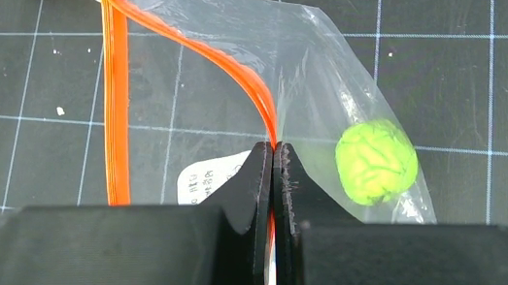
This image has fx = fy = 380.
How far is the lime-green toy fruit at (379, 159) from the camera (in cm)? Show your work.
Actual size ≈ 6.5 cm
Endpoints: (338, 172), (414, 150)
Apparent size = √((414 − 338)² + (172 − 150)²) = 79 px
Distance from the camera = focal length × actual size ÷ apparent size = 380 × 6.5 ÷ 79 = 31.3 cm
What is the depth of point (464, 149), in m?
0.345
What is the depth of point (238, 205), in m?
0.084
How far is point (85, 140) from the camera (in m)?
0.438
